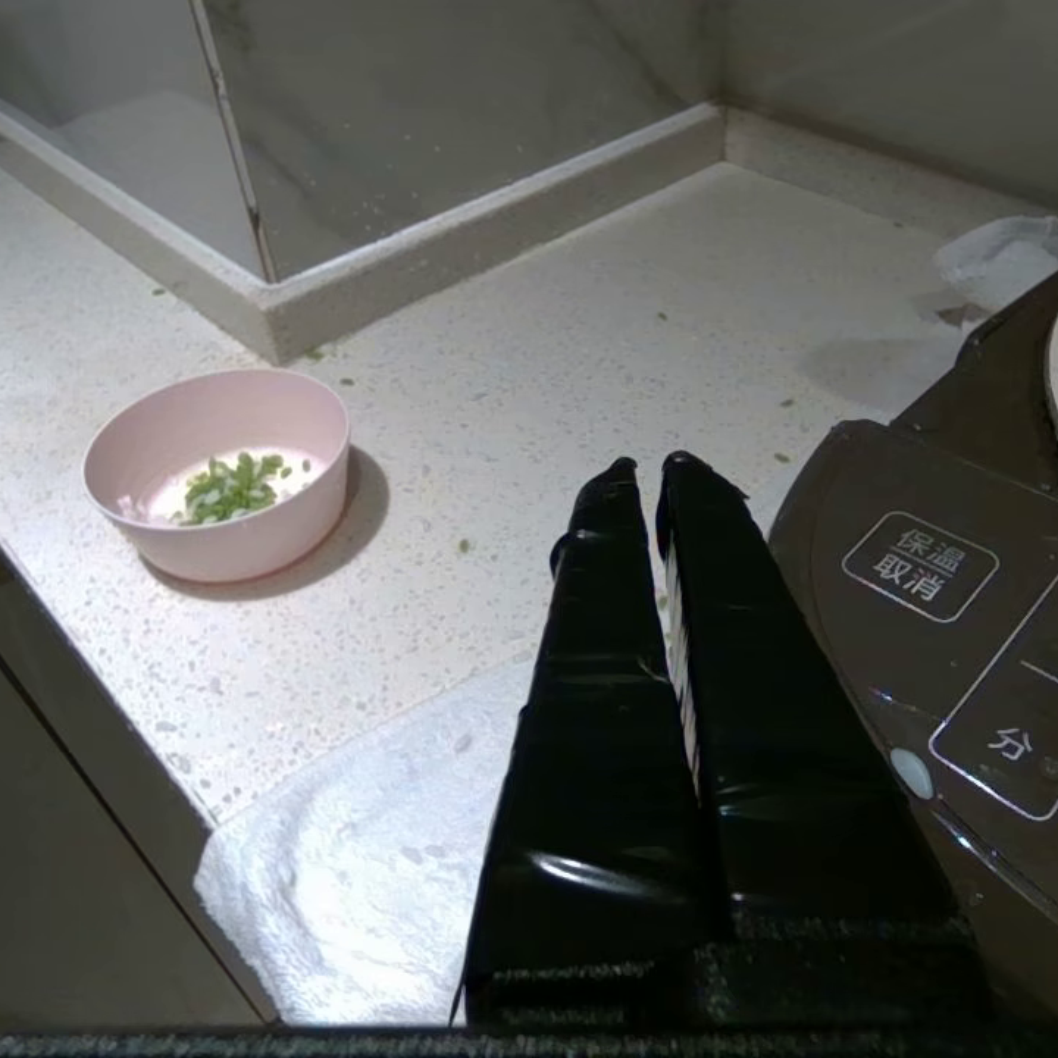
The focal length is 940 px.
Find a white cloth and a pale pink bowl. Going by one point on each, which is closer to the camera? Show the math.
White cloth: pixel (334, 879), depth ≈ 32.6 cm
Pale pink bowl: pixel (224, 413), depth ≈ 48.1 cm
Compare the depths: 32.6 < 48.1
Answer: white cloth
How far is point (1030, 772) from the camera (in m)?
0.138
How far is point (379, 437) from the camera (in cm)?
50.8
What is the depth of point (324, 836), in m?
0.336
